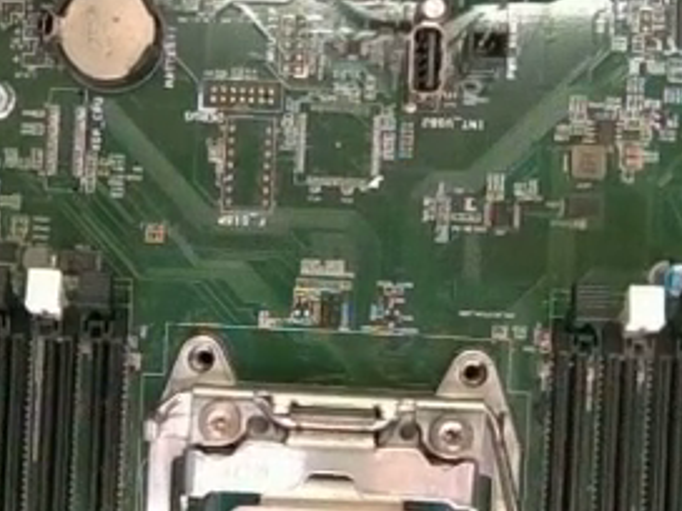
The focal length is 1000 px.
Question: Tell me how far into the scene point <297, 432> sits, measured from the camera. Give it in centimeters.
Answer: Roughly 19.8 cm.

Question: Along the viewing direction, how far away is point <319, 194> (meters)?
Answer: Roughly 0.207 m.

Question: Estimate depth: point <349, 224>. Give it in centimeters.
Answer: Roughly 20.7 cm.

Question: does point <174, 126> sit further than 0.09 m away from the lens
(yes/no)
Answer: Yes.

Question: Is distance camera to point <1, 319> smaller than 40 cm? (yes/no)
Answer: Yes.

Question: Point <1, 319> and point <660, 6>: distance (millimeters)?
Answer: Roughly 148 mm.

